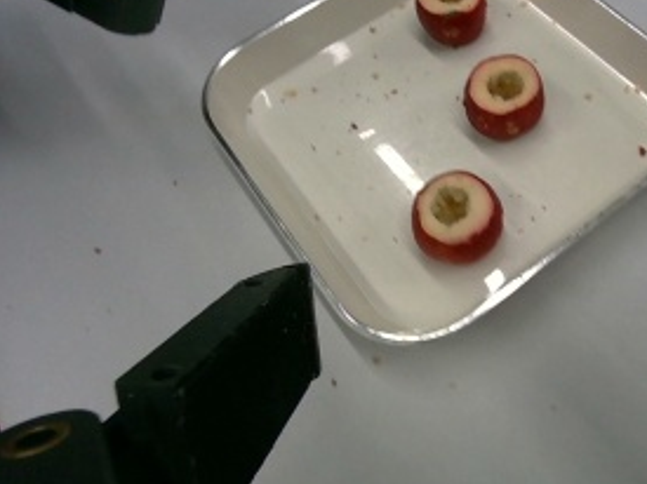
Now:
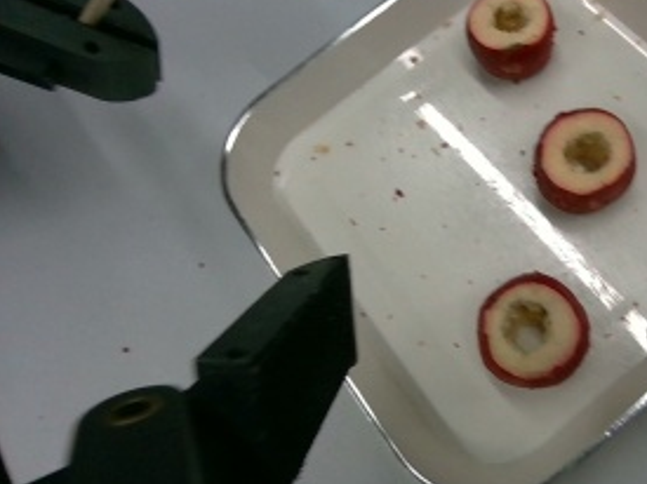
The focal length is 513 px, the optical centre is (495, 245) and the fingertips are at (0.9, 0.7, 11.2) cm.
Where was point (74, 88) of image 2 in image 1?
[88, 17]
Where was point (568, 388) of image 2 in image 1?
[481, 267]
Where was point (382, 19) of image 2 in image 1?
out of view
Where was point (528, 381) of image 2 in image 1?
[450, 249]
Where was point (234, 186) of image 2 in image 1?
[213, 106]
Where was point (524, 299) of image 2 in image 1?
[450, 185]
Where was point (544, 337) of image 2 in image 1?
[464, 214]
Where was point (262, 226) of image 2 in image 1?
[234, 143]
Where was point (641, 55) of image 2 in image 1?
[554, 31]
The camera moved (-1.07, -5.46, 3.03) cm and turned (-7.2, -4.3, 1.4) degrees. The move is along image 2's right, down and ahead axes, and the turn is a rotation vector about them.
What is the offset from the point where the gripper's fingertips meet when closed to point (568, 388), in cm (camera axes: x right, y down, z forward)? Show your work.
In image 1: (481, 267)
Lens distortion: small
Corrected for the turn = (481, 267) rotated by (7.2, 4.3, -1.4) degrees = (519, 202)
Shift in y = 202 − 388 = -186 px
Pixels from centre = 202 − 245 = -43 px
Depth = (focal length × move down − pixels from centre × move ahead) ÷ shift = (513 × (-5.46) − (-43) × 3.03) ÷ (-186) = (-2800.98 − (-130.29)) ÷ (-186) = -2670.69 ÷ (-186) = 14.4 cm
Right of the camera = (x − centre x) × depth ÷ focal length = (568 − 495) × 14.4 ÷ 513 = 2.0 cm
Down from the camera = (y − centre y) × depth ÷ focal length = (388 − 245) × 14.4 ÷ 513 = 4.0 cm
Offset = (right, down, depth) − fingertips = (2.0, 4.0, 14.4) − (0.9, 0.7, 11.2) = (1.1, 3.3, 3.2) cm
Between the fingers? no
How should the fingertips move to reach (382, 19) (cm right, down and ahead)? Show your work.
In image 1: out of view, so can't triangulate
Depth ≈ 17.6 cm
Right of the camera = (x − centre x) × depth ÷ focal length = (382 − 495) × 17.6 ÷ 513 = -3.9 cm
Down from the camera = (y − centre y) × depth ÷ focal length = (19 − 245) × 17.6 ÷ 513 = -7.8 cm
Offset = (right, down, depth) − fingertips = (-3.9, -7.8, 17.6) − (0.9, 0.7, 11.2) = (-4.8, -8.5, 6.4) cm
Between the fingers? no
